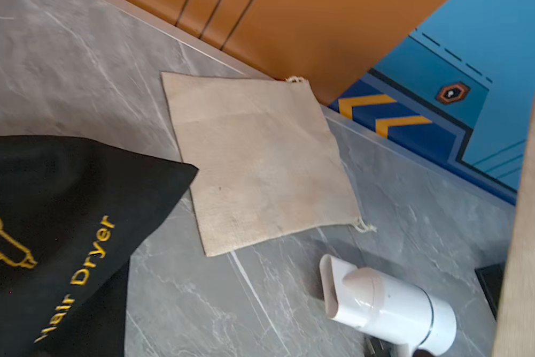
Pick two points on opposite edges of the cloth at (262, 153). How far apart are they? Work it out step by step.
True span ≈ 20.4 cm
Endpoints: (245, 79), (282, 235)
Apparent span = √((282 - 245)² + (235 - 79)²) = 160 px
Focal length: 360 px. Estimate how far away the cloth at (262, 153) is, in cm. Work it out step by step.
Depth = focal length × true span / apparent span = 360 × 20.4 / 160 = 45.9 cm
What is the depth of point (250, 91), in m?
0.492
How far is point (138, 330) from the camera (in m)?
0.312
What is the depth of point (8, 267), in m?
0.230
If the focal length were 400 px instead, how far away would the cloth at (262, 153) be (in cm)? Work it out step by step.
Depth = focal length × true span / apparent span = 400 × 20.4 / 160 = 51.0 cm
